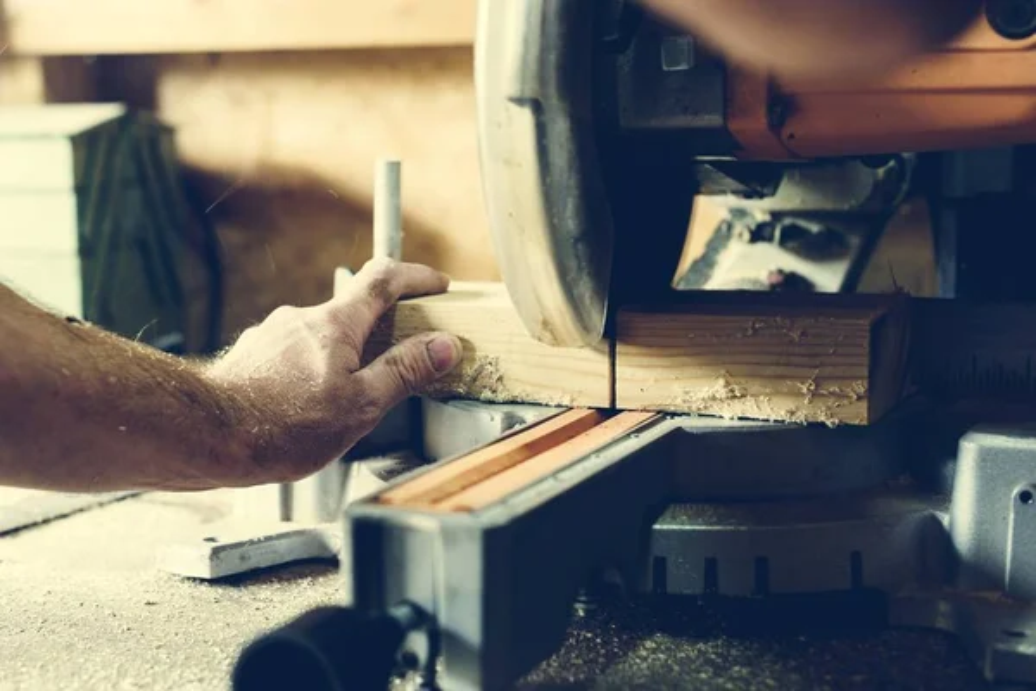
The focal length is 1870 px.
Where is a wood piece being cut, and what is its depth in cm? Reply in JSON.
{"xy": [764, 356], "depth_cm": 80.4}
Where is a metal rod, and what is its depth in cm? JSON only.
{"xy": [387, 209], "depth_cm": 99.6}
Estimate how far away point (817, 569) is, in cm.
77.3
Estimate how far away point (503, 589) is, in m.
0.64
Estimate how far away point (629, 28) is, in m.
0.76
